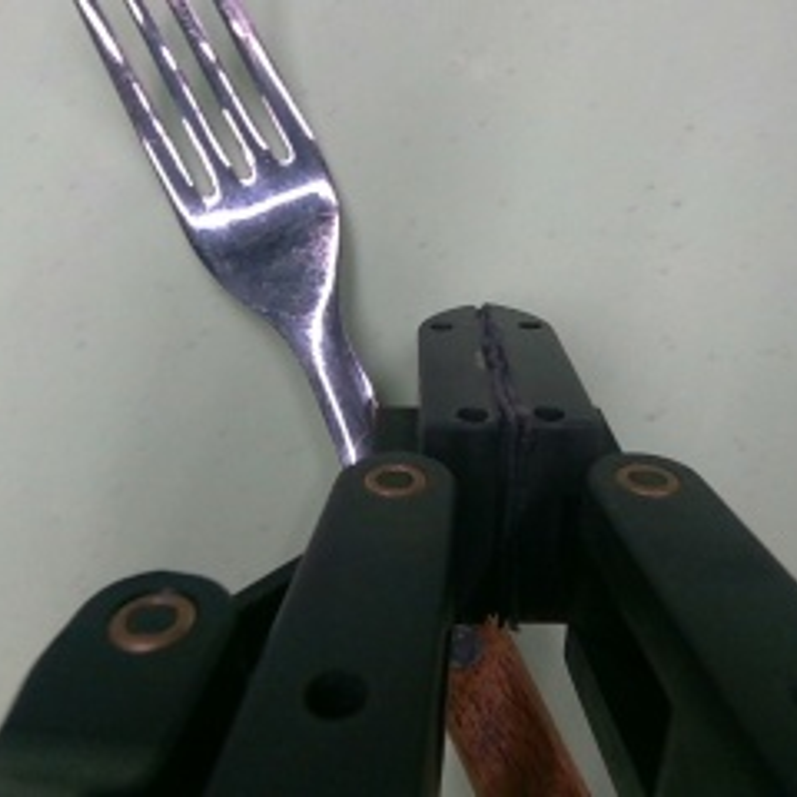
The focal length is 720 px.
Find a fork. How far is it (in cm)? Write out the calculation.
Position in the image: (273, 214)
Edge pixels: (190, 243), (330, 173)
Size in the image = √((330 - 190)² + (243 - 173)²) = 157 px
Real size ≈ 2.4 cm
Distance from the camera = focal length × real size / size in the image = 720 × 2.4 / 157 = 11.0 cm
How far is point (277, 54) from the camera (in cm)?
11.4
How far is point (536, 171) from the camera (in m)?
0.112
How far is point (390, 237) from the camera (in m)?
0.112
